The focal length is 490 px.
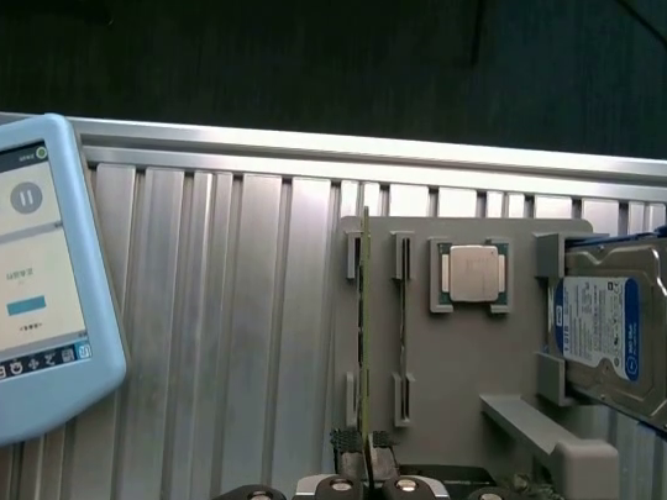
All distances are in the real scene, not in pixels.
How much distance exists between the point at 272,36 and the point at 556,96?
0.750m

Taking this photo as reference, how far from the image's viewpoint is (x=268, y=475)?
0.384 meters

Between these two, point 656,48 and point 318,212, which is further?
point 656,48

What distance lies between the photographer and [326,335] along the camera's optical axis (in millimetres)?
390

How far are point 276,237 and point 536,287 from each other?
0.212m

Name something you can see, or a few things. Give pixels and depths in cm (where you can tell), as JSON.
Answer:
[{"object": "square processor chip", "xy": [476, 275], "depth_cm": 37.0}, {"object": "ram", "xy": [366, 329]}, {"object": "hard drive", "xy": [619, 333], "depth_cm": 28.2}, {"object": "teach pendant", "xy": [8, 278], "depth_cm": 35.7}, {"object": "grey parts holder", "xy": [465, 378], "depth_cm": 37.9}]

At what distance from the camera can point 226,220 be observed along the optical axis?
0.396 meters

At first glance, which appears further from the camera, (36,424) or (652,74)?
(652,74)

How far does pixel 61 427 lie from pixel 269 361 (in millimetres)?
175

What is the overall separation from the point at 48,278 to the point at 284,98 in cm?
97.0

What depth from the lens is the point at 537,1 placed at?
1.277 m

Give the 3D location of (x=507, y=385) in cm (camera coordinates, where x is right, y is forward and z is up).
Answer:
(13.7, 38.0, -10.7)

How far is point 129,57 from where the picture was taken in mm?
1234

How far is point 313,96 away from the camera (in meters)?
1.236

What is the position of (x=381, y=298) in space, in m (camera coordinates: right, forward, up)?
(0.037, 0.382, -0.038)

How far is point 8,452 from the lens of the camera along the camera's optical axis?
1.268ft

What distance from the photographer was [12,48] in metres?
1.230

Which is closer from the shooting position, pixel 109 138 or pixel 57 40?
pixel 109 138
